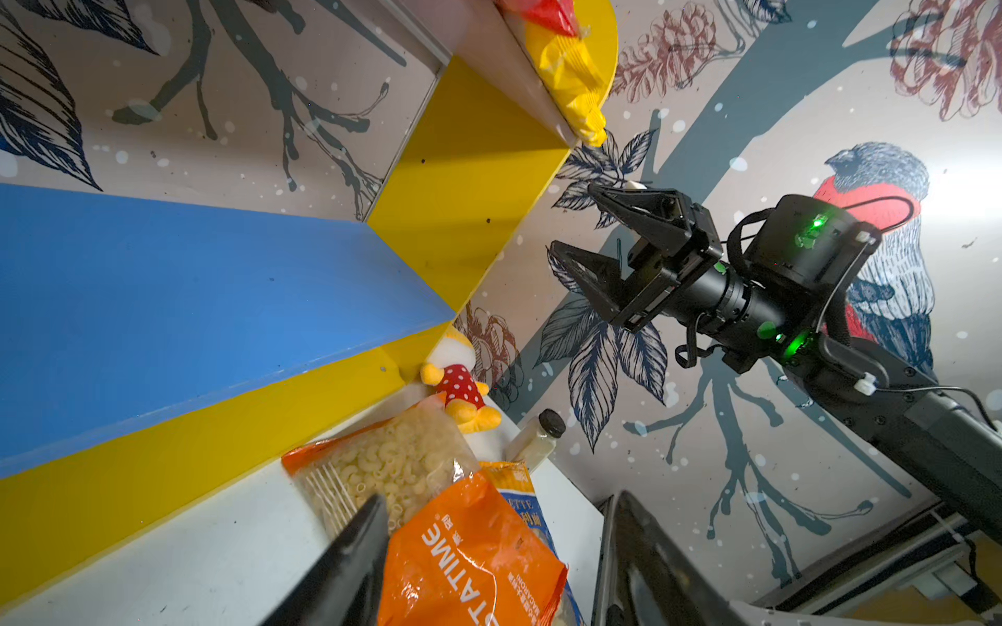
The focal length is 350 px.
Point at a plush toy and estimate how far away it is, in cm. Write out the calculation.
Location: (450, 363)
Opposite edges: (438, 343), (475, 431)
Size in pixels = √((475 − 438)² + (431 − 343)²) = 95 px
Actual size ≈ 13.7 cm
Distance = focal length × actual size ÷ size in pixels = 350 × 13.7 ÷ 95 = 50.5 cm
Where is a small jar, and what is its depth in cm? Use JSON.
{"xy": [534, 444], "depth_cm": 52.9}
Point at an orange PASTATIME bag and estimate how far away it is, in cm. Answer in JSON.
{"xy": [471, 570], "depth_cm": 31.9}
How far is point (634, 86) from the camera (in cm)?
57.1
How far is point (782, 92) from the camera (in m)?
0.500
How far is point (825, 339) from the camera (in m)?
0.261
